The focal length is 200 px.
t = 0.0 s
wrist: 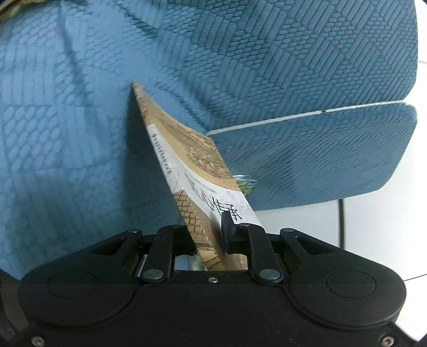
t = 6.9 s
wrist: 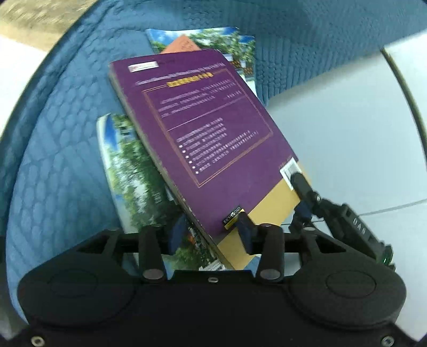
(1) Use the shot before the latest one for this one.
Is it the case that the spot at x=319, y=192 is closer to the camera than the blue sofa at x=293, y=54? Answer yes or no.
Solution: No
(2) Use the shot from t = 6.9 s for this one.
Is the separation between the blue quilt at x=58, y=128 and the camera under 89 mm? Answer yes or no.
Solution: No
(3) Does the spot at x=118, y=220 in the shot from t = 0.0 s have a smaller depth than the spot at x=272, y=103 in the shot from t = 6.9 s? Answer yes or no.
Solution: Yes
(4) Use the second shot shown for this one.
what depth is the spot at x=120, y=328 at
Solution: 35 mm
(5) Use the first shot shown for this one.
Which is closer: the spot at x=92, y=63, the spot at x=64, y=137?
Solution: The spot at x=64, y=137
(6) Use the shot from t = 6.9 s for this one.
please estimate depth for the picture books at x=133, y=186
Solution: 157 mm
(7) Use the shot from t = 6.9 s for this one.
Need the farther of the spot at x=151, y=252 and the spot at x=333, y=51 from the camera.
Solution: The spot at x=333, y=51
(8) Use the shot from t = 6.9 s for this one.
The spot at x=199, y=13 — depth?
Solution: 247 mm
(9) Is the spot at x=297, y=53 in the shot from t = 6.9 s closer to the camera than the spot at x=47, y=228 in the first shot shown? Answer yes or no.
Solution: No
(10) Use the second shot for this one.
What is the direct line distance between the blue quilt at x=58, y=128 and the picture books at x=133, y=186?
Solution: 81 mm
